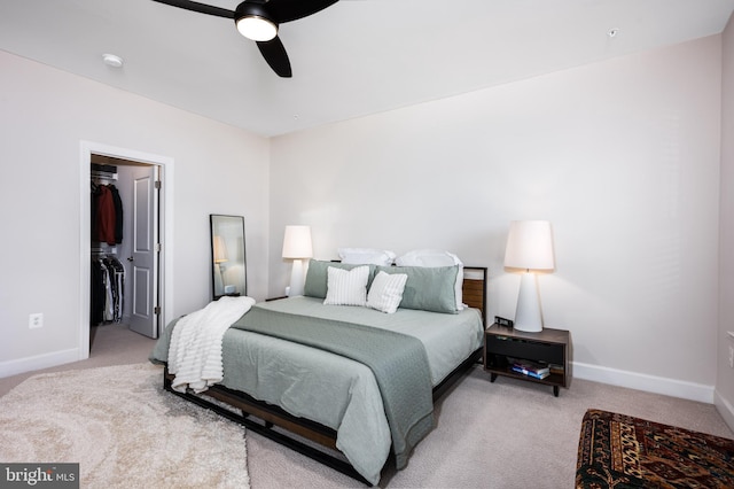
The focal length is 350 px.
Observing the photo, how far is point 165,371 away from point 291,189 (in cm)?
300

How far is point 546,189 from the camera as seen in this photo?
10.6 ft

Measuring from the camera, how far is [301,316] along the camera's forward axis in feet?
9.16

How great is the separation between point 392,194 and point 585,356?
97.5 inches

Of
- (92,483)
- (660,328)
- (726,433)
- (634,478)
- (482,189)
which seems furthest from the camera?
(482,189)

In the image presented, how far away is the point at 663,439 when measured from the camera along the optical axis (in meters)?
1.31

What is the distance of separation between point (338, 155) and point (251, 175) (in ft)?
4.75

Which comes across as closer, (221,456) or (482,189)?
(221,456)

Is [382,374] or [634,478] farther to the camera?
[382,374]

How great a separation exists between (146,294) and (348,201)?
278 centimetres

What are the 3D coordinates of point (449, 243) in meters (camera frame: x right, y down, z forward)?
(0.87, -0.01, 3.73)

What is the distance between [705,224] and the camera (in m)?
2.64

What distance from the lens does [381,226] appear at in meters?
4.23

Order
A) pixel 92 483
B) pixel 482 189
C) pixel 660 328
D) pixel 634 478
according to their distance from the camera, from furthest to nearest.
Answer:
pixel 482 189
pixel 660 328
pixel 92 483
pixel 634 478

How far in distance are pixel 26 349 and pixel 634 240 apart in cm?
535

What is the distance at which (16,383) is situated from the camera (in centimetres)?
289

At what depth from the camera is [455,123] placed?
3701mm

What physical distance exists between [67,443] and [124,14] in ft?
9.14

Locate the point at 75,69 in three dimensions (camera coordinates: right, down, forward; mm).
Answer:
(-2733, -1638, 3314)

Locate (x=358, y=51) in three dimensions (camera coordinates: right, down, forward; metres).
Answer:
(-0.07, -1.57, 2.87)

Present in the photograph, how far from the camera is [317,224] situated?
15.9 ft

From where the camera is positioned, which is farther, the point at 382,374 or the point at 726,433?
the point at 726,433

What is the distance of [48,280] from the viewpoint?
331cm
